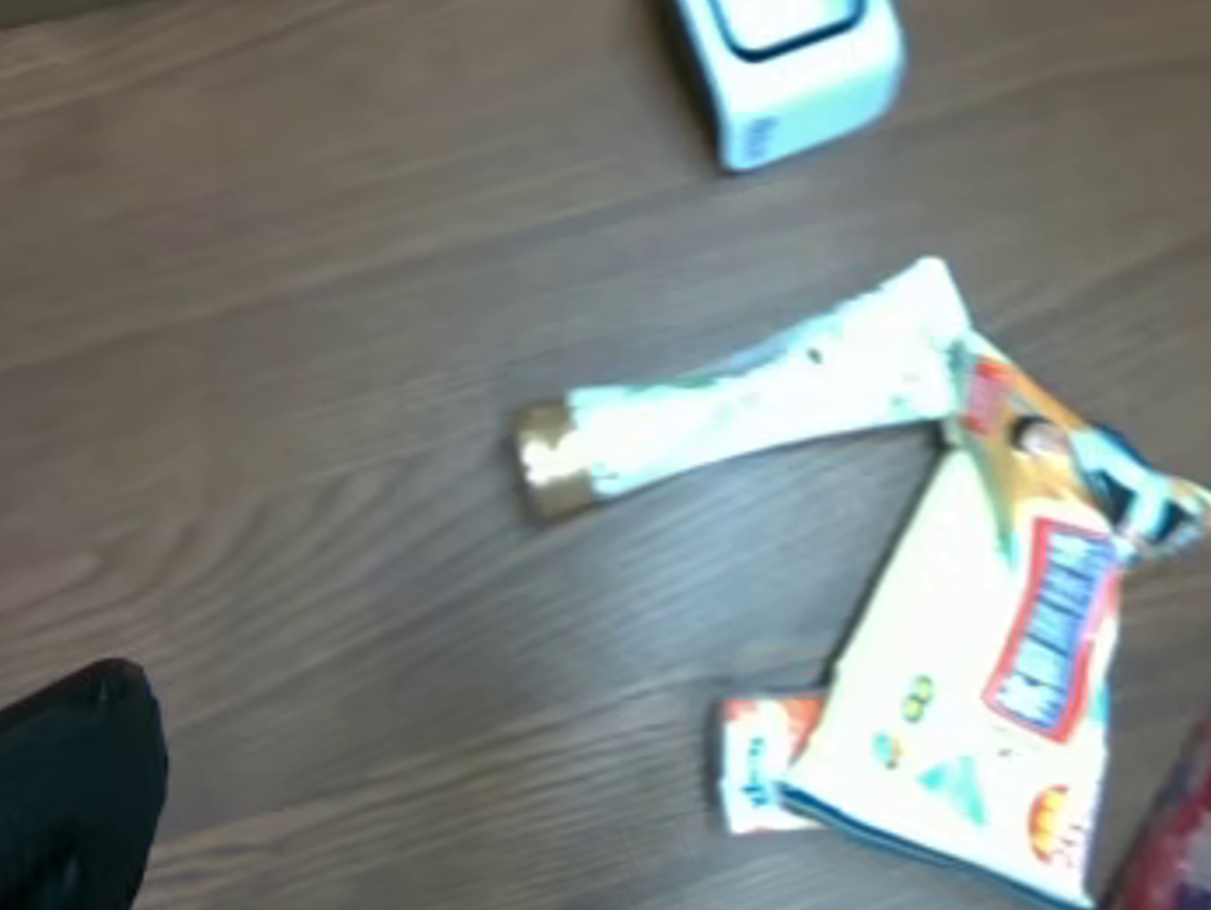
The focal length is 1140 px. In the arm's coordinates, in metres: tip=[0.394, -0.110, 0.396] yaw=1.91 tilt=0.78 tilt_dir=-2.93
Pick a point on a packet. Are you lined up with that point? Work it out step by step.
Packet: at (953, 757)
Spot straight below the gripper: (610, 705)
Error right in the image ≈ 0.132 m
Error up in the image ≈ -0.018 m
Image right, in the arm's axes = (cos(yaw), sin(yaw)) = (cos(1.91), sin(1.91)) = (-0.333, 0.943)
Image up, in the arm's axes = (-sin(yaw), cos(yaw)) = (-0.943, -0.333)
Move = error right × image right + error up × image up = 0.132 × (-0.333, 0.943) + (-0.018) × (-0.943, -0.333) = (-0.027, 0.130) m
New position = tip + move = (0.394, -0.110) + (-0.027, 0.130) = (0.367, 0.020) m
Length of the move = √((-0.027)² + 0.130²) = 0.133 m
Lined up (within 0.02 m)? 0.133 ≥ 0.02, so no
